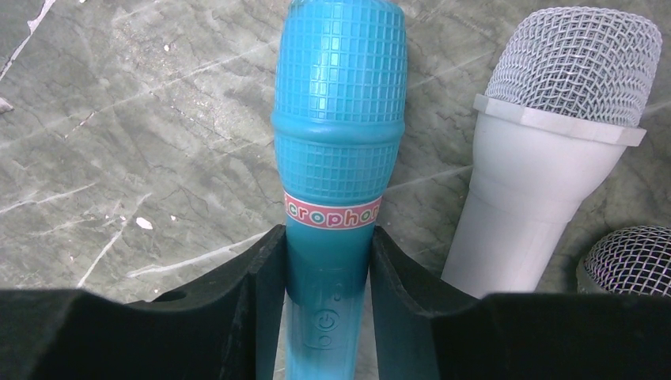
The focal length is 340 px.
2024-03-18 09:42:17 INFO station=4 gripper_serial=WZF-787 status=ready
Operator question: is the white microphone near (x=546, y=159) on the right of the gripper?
yes
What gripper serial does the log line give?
The log line gives the gripper serial as WZF-787.
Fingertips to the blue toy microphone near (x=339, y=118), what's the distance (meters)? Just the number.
0.064
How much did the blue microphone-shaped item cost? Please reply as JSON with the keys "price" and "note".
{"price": null, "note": "The photo doesn't show what it cost, so I can't tell."}
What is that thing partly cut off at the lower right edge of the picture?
It looks like the rounded, dark mesh head of another microphone.
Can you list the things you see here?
I can see a blue toy microphone, a white microphone, part of a dark mesh microphone head, and dark gripper fingers, over a grey marbled surface.
